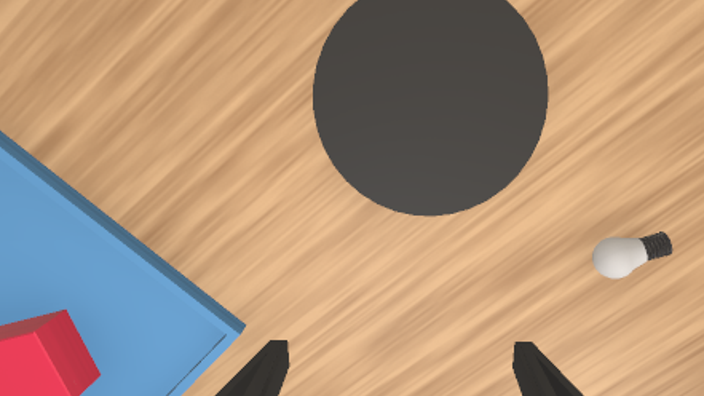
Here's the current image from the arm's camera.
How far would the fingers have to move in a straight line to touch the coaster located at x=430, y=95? 0.128 m
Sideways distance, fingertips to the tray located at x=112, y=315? 0.150 m left
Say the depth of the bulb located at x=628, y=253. 0.228 m
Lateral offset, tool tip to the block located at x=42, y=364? 0.173 m left
